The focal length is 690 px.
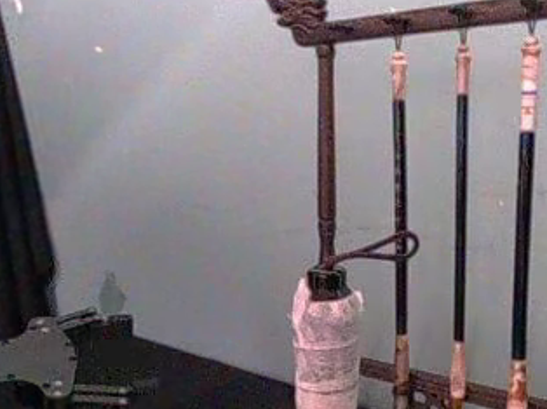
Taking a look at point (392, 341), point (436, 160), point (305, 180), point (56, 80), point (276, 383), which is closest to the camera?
point (436, 160)

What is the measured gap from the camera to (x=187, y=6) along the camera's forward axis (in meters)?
0.757

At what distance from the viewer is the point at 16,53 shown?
1.023 meters

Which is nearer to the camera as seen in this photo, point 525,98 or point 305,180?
point 525,98

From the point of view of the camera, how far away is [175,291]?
2.806ft

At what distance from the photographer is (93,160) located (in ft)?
3.064

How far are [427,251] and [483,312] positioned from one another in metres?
0.071

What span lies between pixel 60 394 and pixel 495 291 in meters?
0.343

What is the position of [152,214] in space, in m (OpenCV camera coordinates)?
(-0.150, 0.015, 0.864)

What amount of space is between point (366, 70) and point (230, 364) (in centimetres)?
38.4

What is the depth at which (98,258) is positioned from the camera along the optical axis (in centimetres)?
96.7

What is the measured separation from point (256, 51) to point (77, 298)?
52.3 centimetres

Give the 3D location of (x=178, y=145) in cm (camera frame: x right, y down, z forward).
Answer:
(-10.9, -6.6, 80.6)

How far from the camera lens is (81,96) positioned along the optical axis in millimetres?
926

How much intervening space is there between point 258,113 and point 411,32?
0.294m

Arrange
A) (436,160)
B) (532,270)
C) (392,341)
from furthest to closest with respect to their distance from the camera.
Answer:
(392,341)
(436,160)
(532,270)

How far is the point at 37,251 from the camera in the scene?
1.039m

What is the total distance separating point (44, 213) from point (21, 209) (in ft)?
0.110

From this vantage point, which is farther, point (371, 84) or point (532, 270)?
point (371, 84)

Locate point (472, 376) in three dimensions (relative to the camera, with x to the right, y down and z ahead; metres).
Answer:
(0.173, 0.149, 0.575)

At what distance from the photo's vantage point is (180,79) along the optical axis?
0.785m

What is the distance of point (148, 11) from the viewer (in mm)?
803

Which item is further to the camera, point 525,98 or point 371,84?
point 371,84
